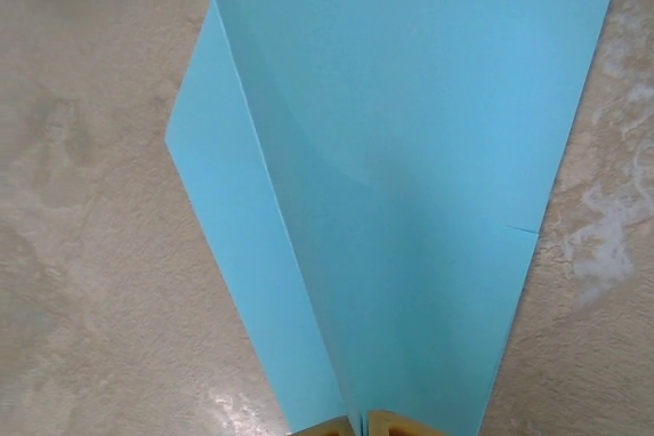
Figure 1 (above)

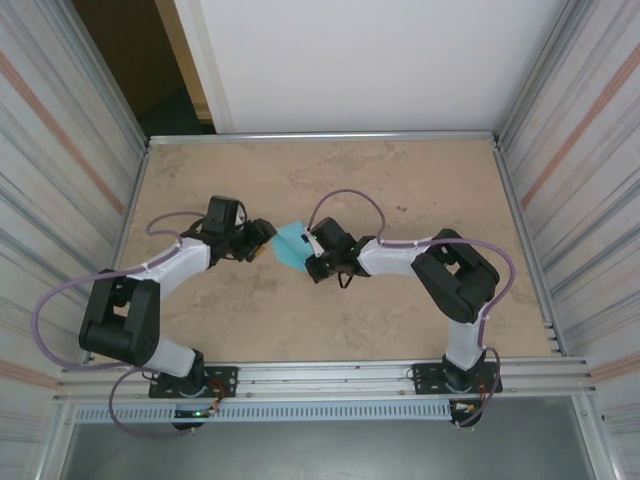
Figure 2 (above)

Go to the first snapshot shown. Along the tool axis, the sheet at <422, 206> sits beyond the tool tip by 3 centimetres.
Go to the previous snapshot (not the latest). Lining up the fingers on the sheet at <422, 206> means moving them 1 centimetre right and 4 centimetres up.
